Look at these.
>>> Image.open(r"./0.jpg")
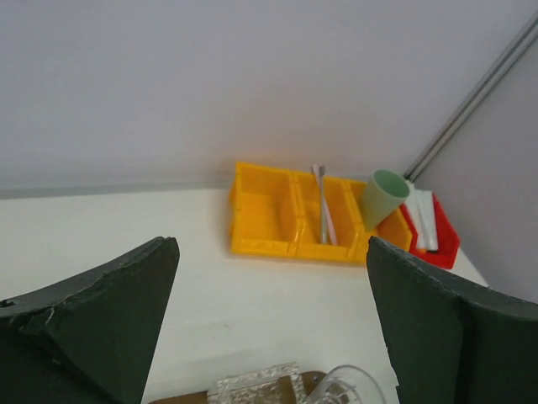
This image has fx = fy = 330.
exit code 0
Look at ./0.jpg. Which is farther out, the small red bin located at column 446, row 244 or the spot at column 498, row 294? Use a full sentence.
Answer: Depth comparison of the small red bin located at column 446, row 244 and the spot at column 498, row 294: the farther is the small red bin located at column 446, row 244.
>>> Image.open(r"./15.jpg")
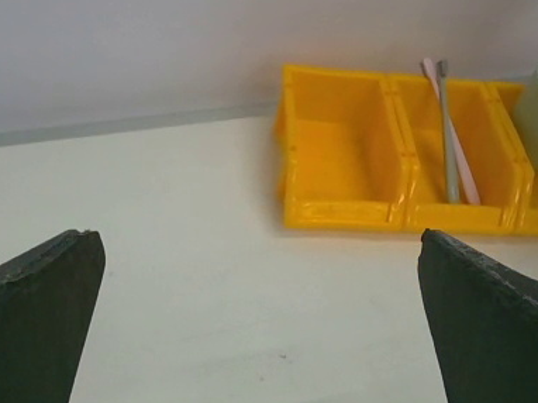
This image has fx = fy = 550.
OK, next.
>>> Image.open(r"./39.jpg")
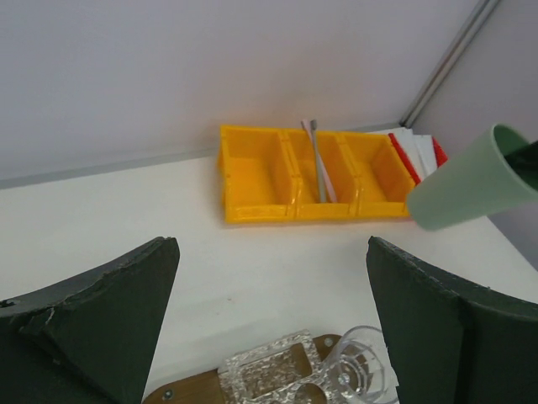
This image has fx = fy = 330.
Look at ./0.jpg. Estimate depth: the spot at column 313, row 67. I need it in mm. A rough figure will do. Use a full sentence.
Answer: The z-distance from the camera to the spot at column 313, row 67 is 586 mm.
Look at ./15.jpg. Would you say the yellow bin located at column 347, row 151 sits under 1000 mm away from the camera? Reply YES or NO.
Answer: YES
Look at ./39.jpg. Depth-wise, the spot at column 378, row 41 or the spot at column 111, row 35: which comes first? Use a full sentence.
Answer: Of the spot at column 378, row 41 and the spot at column 111, row 35, the camera is closer to the spot at column 111, row 35.
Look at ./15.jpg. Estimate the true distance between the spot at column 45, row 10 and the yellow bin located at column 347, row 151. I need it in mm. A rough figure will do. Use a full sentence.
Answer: The Euclidean distance from the spot at column 45, row 10 to the yellow bin located at column 347, row 151 measures 351 mm.
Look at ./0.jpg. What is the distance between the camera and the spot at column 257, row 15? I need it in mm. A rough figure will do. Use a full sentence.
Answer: The distance from the camera to the spot at column 257, row 15 comes out to 483 mm.
